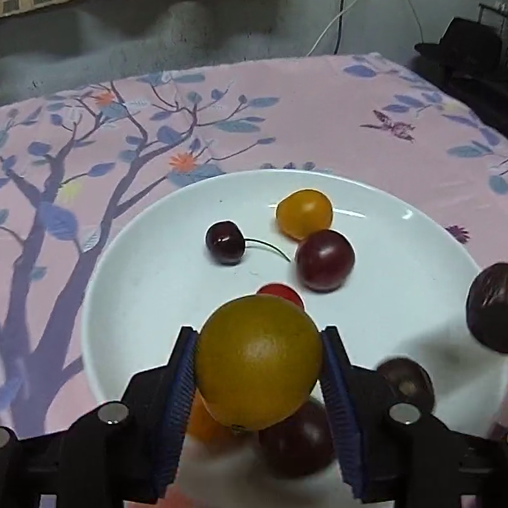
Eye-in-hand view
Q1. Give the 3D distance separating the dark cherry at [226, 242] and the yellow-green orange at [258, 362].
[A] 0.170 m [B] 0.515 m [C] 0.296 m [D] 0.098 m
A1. A

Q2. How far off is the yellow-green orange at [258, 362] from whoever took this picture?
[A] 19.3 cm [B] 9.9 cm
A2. B

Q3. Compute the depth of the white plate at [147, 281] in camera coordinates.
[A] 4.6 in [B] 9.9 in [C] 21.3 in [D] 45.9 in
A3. B

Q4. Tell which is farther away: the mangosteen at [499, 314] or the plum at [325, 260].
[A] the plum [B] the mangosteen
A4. A

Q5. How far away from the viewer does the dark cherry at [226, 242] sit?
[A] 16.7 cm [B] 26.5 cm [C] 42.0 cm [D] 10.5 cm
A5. B

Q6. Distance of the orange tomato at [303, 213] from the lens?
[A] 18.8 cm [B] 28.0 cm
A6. B

